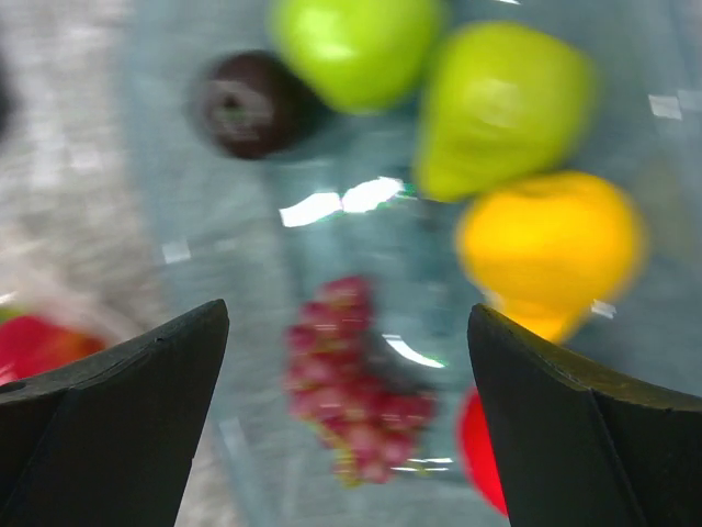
Input: How should I move, left or right, to get my gripper in line with the red ball at [474, 436]?
Output: right
Input: How should I move, left or right, to get my gripper in line with the yellow fruit at [550, 244]?
Output: right
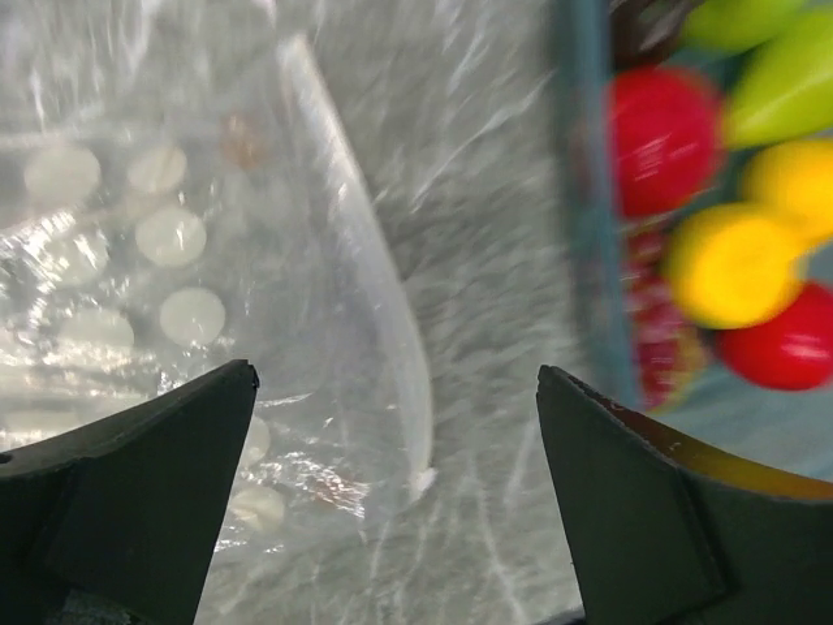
Input: How should I move, left or right, to get my gripper in line with the green fruit at [733, 26]?
Output: right
Input: How should I move, left or right, to get my gripper in line with the red ball at [667, 107]?
Output: right
